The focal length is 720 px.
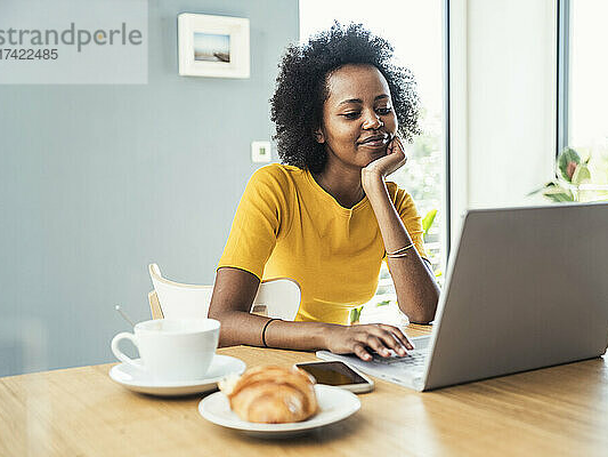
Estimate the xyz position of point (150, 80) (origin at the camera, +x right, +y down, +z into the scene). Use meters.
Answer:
(-0.61, -0.58, 2.83)

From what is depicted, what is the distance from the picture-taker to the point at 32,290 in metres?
2.67

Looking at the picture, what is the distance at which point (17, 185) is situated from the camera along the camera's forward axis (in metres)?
2.63

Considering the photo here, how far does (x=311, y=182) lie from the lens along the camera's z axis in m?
1.73

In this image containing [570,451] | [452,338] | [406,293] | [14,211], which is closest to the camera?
[570,451]

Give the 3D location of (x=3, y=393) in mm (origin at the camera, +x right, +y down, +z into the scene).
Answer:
(-375, 206, 902)

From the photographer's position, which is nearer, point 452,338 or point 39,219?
point 452,338

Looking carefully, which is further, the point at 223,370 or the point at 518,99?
the point at 518,99

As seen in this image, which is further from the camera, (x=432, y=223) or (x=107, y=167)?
(x=432, y=223)

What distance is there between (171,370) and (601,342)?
63cm

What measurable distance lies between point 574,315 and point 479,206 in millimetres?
2589

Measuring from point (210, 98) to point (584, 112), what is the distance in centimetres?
167

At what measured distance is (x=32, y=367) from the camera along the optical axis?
8.74ft

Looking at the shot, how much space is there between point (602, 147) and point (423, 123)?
35.8 inches

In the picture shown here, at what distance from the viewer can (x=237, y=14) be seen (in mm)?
2983

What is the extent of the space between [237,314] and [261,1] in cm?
204

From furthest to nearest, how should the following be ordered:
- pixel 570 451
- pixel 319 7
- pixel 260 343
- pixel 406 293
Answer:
pixel 319 7 > pixel 406 293 > pixel 260 343 > pixel 570 451

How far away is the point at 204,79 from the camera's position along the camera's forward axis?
293 cm

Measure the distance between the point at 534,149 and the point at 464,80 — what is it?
0.51m

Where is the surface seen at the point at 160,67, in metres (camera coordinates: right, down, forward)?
(-0.57, -0.63, 2.85)

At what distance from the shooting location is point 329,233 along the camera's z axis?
1696 millimetres

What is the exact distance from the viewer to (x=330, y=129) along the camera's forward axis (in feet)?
5.65

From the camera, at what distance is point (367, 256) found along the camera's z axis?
175 centimetres
